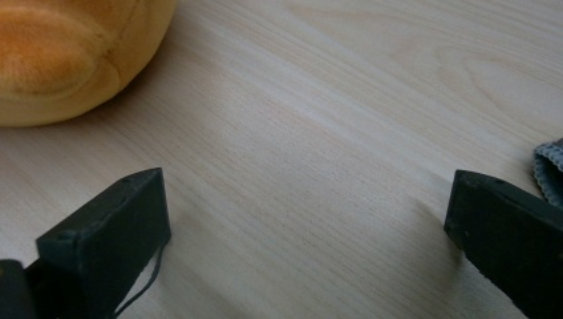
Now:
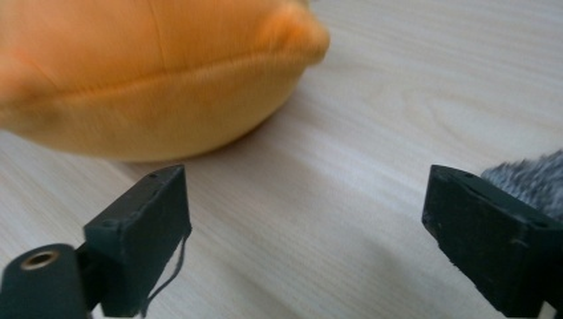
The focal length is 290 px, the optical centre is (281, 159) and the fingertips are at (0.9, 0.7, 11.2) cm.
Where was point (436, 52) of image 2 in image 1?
[474, 7]
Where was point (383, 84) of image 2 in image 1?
[413, 38]
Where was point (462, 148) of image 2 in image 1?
[505, 118]
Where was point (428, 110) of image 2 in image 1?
[465, 73]
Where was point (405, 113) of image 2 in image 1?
[439, 74]
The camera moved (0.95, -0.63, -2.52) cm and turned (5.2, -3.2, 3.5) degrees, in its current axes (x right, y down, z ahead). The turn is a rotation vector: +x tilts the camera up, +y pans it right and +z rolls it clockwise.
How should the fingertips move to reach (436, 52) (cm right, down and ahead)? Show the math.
Same point in image 1: (474, 7)
Lens distortion: small
Corrected for the turn = (474, 7) rotated by (-5.2, 3.2, -3.5) degrees = (480, 22)
Parallax in x = 480 − 436 = 44 px
Pixels from centre = 480 − 281 = 199 px
Depth = (focal length × move right − pixels from centre × move ahead) / parallax = (290 × 0.95 − 199 × (-2.52)) / 44 = (275.5 − (-501.48)) / 44 = 776.98 / 44 = 17.7 cm
Right of the camera ≈ 9.6 cm
Down from the camera ≈ -6.6 cm
From the fingertips = (right, down, depth) − fingertips = (9.6, -6.6, 17.7) − (0.9, 0.7, 11.2) = (8.7, -7.3, 6.5) cm
Between the fingers? no
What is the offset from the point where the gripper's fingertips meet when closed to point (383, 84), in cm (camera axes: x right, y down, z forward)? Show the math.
Same point in image 1: (413, 38)
Lens distortion: small
Corrected for the turn = (413, 38) rotated by (-5.2, 3.2, -3.5) degrees = (421, 57)
Parallax in x = 421 − 383 = 38 px
Pixels from centre = 421 − 281 = 140 px
Depth = (focal length × move right − pixels from centre × move ahead) / parallax = (290 × 0.95 − 140 × (-2.52)) / 38 = (275.5 − (-352.8)) / 38 = 628.3 / 38 = 16.5 cm
Right of the camera = (x − centre x) × depth / focal length = (383 − 281) × 16.5 / 290 = 5.8 cm
Down from the camera = (y − centre y) × depth / focal length = (84 − 159) × 16.5 / 290 = -4.3 cm
From the fingertips = (right, down, depth) − fingertips = (5.8, -4.3, 16.5) − (0.9, 0.7, 11.2) = (4.9, -5.0, 5.3) cm
Between the fingers? no
